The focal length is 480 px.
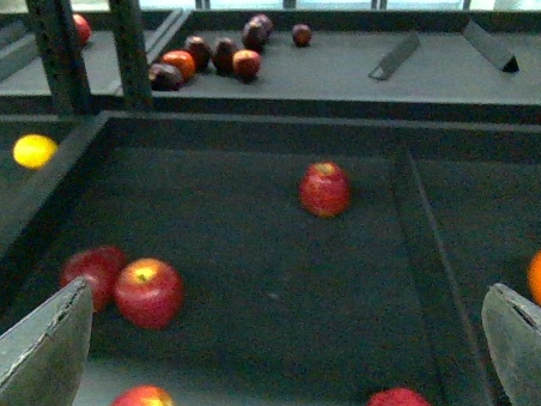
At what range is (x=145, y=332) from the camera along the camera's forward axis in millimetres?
590

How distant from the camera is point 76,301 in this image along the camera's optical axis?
88 millimetres

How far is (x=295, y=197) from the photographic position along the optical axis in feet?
2.742

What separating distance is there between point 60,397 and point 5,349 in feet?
0.053

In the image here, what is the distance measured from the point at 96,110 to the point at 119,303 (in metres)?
0.576

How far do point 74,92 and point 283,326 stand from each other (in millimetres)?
627

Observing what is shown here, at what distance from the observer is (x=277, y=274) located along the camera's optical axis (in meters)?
0.686

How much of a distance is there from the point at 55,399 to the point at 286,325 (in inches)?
21.43

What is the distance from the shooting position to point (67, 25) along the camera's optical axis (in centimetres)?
86.0

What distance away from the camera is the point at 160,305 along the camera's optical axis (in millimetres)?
560

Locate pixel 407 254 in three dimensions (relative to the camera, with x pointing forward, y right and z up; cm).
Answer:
(71.9, 20.3, -7.6)

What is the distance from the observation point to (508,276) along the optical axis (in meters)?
0.672

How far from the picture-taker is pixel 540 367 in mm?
85

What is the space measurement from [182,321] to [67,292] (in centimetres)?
54.1

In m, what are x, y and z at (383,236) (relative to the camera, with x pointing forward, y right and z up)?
(0.756, 0.176, -0.052)

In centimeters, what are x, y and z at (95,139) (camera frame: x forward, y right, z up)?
(87.2, -32.7, 11.8)

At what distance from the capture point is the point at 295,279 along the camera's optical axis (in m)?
0.679

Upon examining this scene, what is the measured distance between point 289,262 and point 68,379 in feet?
2.054
